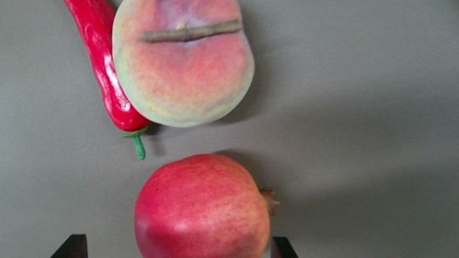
If the peach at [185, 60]'s image x-coordinate (increasing rightward) were mistakenly reported using the chili pepper at [91, 10]'s, would the value be too large or too small?

too small

Facing the camera, which way do I nudge the chili pepper at [91, 10] so it gets nearer the peach, my left or right?

left

